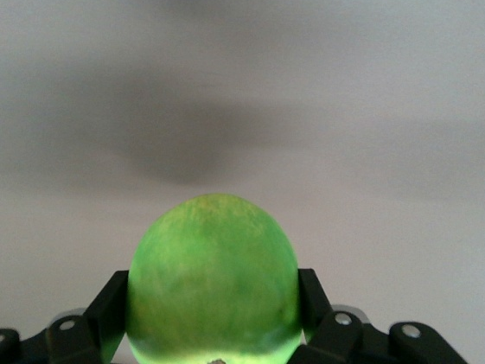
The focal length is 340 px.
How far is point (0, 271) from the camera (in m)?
0.434
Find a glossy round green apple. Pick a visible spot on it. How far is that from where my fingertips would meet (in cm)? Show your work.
Where the fingertips would meet: pixel (215, 279), depth ≈ 16.4 cm
Glossy round green apple: pixel (213, 281), depth ≈ 12.2 cm
Forward = object depth - fingertip depth = 12.2 - 16.4 = -4.2 cm
Right of the fingertips ≈ 0.2 cm
Down from the fingertips ≈ -1.5 cm
Total distance = √(forward² + right² + down²) = √((-4.2)² + 0.2² + (-1.5)²) = 4.5 cm
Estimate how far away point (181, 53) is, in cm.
27.0
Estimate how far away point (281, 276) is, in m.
0.132
